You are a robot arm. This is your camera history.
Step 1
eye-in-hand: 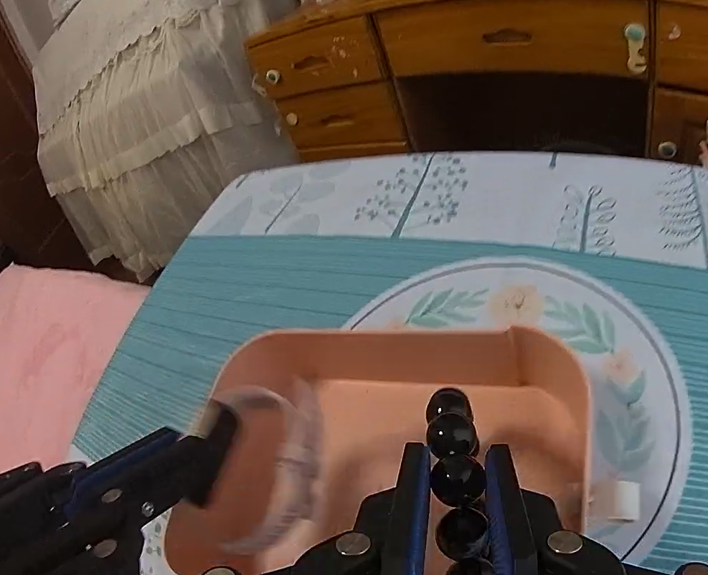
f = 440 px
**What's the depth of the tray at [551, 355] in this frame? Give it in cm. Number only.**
16.9

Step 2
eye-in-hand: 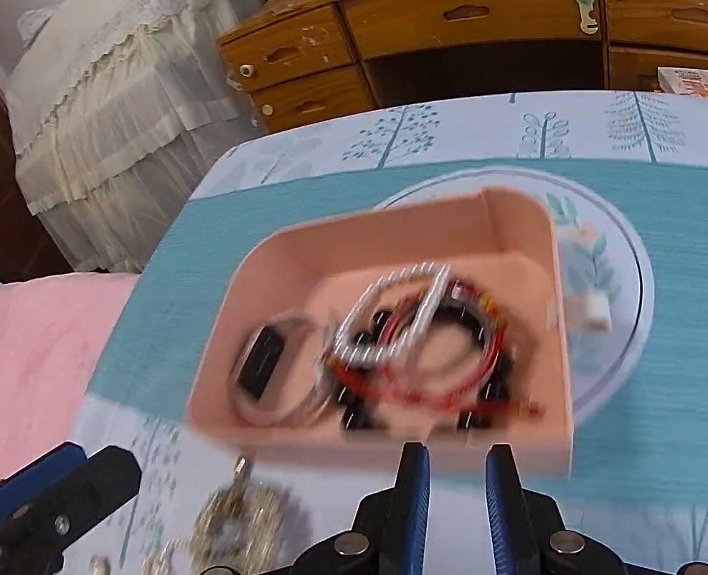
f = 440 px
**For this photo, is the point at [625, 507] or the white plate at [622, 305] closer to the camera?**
point at [625, 507]

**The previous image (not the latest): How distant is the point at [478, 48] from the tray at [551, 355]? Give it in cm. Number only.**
74.4

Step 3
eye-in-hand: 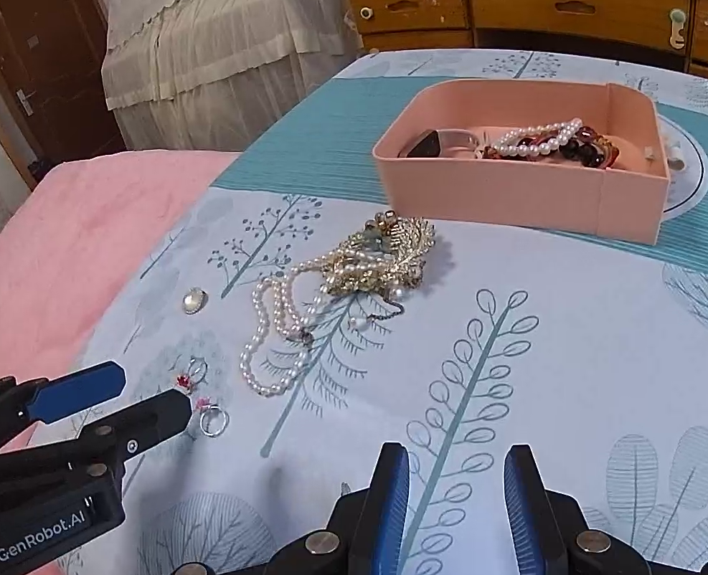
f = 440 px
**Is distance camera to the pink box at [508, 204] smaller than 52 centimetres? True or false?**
True

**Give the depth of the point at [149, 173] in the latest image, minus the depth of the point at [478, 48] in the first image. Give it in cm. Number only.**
17.1

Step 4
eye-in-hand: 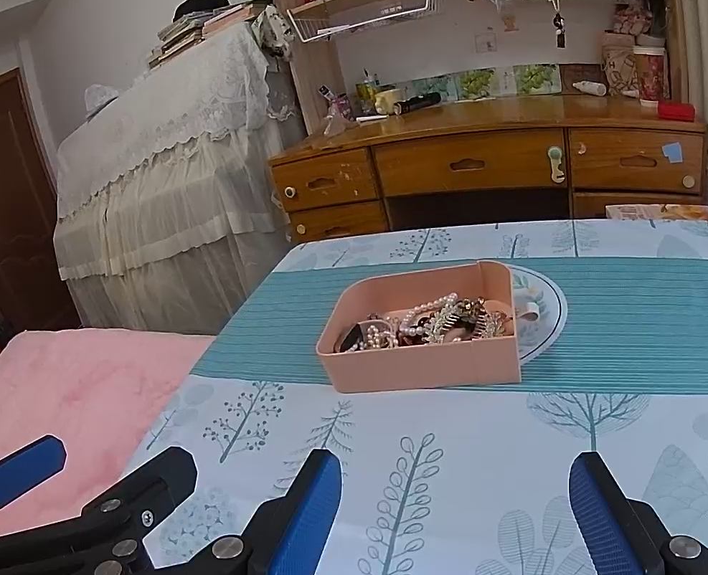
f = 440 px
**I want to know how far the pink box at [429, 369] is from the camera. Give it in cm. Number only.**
38.8

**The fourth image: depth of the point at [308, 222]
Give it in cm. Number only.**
139.3

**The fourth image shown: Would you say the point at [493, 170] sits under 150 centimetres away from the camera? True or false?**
True

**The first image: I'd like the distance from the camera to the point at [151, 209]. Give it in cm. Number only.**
145.4

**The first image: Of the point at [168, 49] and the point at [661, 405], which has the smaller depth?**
point at [661, 405]

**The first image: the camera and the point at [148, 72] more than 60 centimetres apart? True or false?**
True

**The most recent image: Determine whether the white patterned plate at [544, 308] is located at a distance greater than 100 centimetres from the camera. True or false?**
False

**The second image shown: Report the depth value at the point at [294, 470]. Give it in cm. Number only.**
21.6

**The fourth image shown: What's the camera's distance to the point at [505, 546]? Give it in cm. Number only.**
23.7

